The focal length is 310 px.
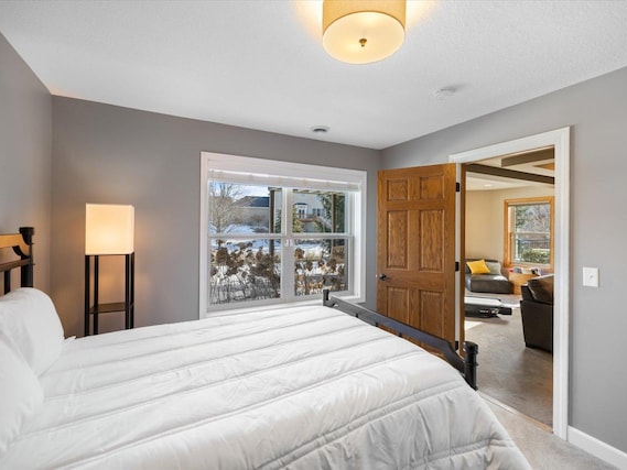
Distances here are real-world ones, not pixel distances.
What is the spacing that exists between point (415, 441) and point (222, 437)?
756 millimetres

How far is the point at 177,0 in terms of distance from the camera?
141 centimetres

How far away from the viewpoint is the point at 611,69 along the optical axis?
1.95 meters

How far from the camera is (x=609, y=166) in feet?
6.53

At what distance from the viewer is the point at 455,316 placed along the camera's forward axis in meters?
3.01

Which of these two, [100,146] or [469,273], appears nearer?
[100,146]

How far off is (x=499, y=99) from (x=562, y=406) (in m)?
2.30

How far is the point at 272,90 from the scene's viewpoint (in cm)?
231

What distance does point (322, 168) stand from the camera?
3584 mm

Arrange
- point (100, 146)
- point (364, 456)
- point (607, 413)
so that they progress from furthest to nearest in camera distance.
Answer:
point (100, 146), point (607, 413), point (364, 456)

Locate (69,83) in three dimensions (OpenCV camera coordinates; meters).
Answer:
(-1.74, -1.09, 2.21)

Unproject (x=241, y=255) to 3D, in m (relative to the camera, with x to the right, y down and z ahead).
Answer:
(-0.78, 0.23, 3.37)

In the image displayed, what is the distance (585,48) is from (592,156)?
2.32 feet

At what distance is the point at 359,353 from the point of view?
158 cm

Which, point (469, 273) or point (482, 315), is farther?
point (469, 273)

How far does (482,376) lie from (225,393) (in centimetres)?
284

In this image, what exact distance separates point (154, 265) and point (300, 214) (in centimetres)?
165

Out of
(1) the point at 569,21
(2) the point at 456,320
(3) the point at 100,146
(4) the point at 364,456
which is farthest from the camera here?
(2) the point at 456,320

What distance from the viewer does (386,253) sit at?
3.44 m

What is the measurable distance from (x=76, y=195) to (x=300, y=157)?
208 cm

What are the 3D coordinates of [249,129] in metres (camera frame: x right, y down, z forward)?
(-0.66, -1.09, 3.17)

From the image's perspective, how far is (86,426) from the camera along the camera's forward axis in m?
0.99

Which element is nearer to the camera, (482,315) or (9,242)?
(9,242)
